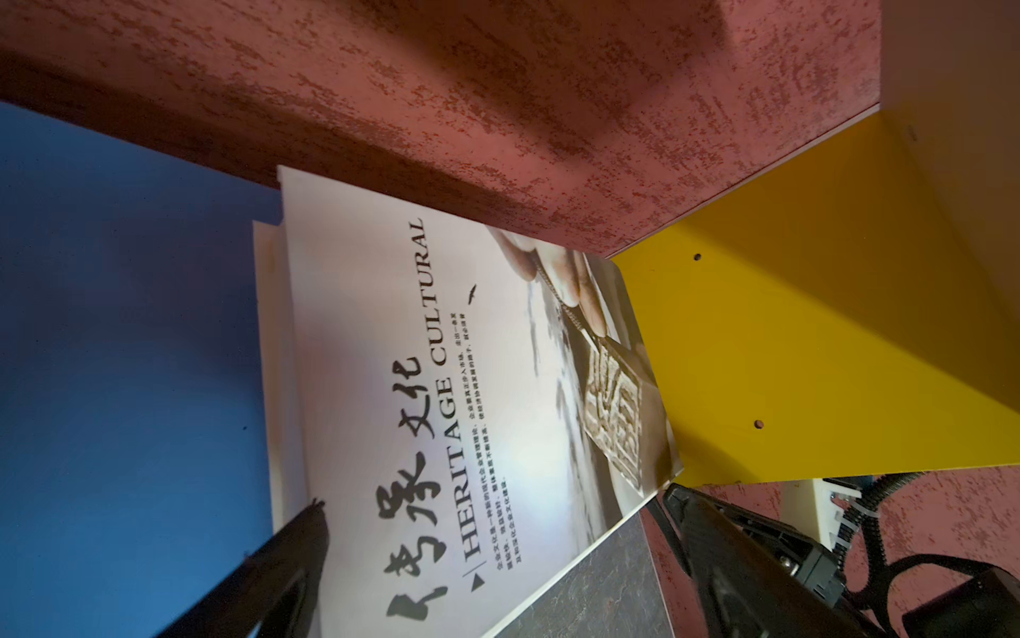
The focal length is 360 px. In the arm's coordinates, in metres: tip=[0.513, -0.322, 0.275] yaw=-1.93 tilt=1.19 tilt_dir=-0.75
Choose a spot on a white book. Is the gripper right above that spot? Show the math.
White book: pixel (465, 415)
Going straight down, the gripper lands at: (426, 527)
Gap right in the image ≈ 0.013 m
Gap up in the image ≈ 0.038 m
Image right, in the arm's axes = (cos(yaw), sin(yaw)) = (cos(-1.93), sin(-1.93)) = (-0.352, -0.936)
Image up, in the arm's axes = (-sin(yaw), cos(yaw)) = (0.936, -0.352)
Move = gap right · image right + gap up · image up = 0.013 · (-0.352, -0.936) + 0.038 · (0.936, -0.352) = (0.031, -0.026) m
New position = tip + move = (0.513, -0.322) + (0.031, -0.026) = (0.544, -0.348) m
Length of the move = √(0.031² + (-0.026)²) = 0.040 m
Lined up (within 0.02 m)? 0.040 ≥ 0.02, so no
